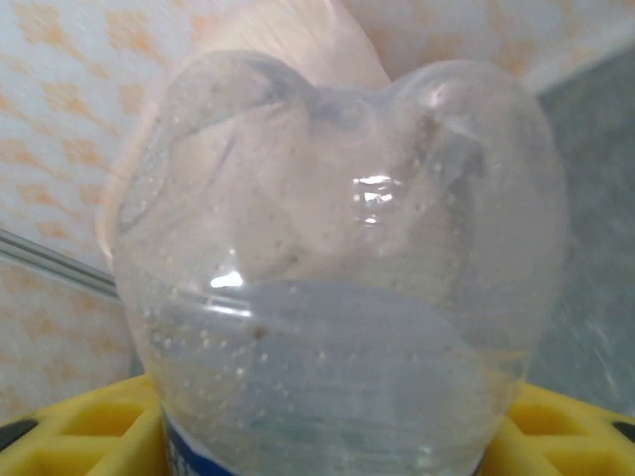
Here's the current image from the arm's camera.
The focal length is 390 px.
The actual distance between point 79,289 and point 75,53 is close to 51.9 cm.
The picture puts point 263,40 at a depth of 38.3 cm.
In the comparison between point 82,176 and point 87,94, the closer to the camera is point 87,94.
The distance from point 82,176 to point 83,332 is 34.6 cm.
The real-world distance between point 87,94 and point 263,40 is approximately 27.9 cm.
